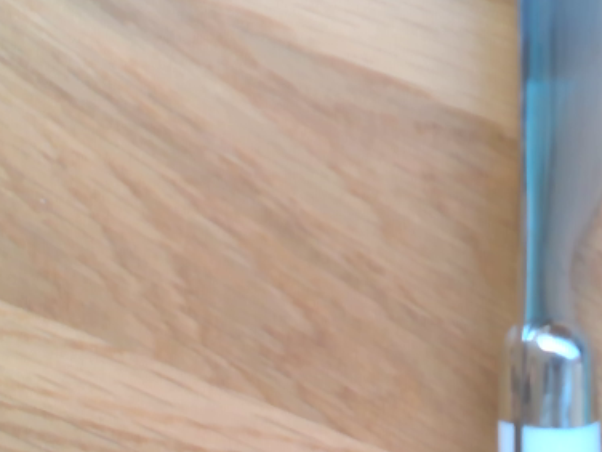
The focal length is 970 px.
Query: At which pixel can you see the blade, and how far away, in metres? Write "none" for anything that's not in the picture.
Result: <556, 71>, 0.139 m
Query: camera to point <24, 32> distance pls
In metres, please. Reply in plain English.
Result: Point <24, 32> sits about 0.142 m away.
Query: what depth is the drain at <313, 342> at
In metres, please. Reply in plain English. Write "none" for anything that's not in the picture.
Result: none
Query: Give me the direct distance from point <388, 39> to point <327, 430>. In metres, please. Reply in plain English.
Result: It's about 0.058 m.
